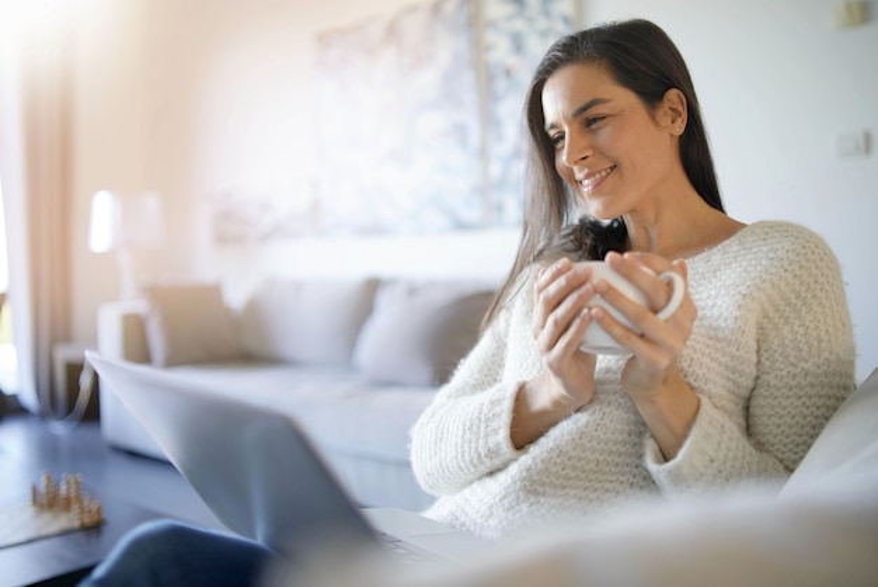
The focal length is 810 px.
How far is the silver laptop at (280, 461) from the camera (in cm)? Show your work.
Edges: (87, 351), (415, 561)
Real size ≈ 33.4 cm
Apparent size = √((415 − 87)² + (561 − 351)²) = 389 px
Depth = focal length × real size / apparent size = 810 × 33.4 / 389 = 69.5 cm
